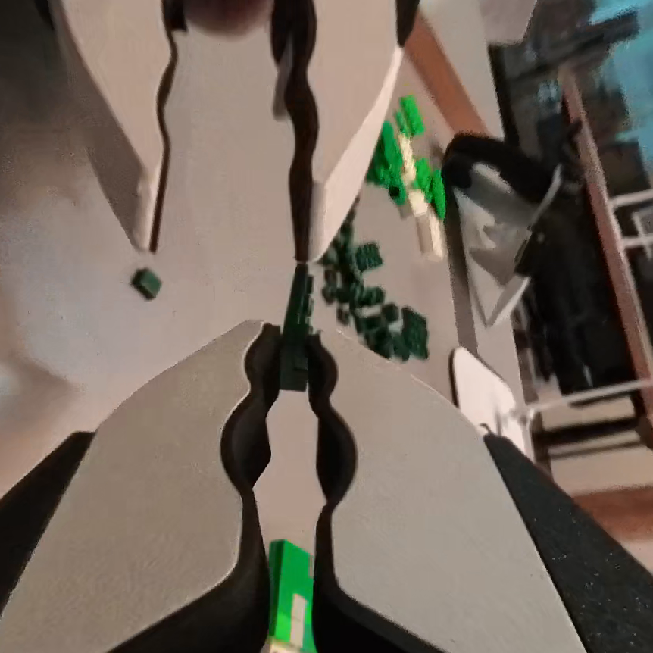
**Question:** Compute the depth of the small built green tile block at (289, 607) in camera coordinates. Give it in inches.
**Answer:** roughly 7.6 inches

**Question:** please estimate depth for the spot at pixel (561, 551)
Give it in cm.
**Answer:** roughly 7.6 centimeters

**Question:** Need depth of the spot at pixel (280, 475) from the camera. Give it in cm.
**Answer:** roughly 24.0 centimeters

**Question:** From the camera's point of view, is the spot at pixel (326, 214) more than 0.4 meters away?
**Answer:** no

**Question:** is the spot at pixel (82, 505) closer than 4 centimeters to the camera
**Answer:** no

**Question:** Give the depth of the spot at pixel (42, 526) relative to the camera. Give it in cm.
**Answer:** roughly 7.4 centimeters

